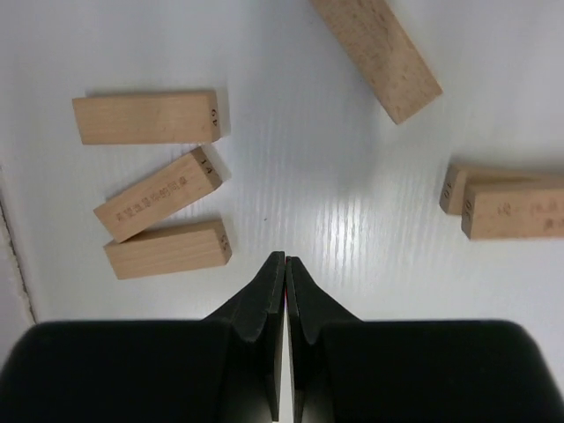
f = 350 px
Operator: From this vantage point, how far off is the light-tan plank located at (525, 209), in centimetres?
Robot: ~15.9 cm
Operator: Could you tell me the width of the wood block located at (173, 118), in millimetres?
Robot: ~24 mm
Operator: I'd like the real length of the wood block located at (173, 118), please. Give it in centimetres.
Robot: ~7.5 cm
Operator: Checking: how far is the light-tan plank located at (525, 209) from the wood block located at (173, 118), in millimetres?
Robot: ~177 mm
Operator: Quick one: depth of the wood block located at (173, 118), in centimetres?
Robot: ~17.7 cm
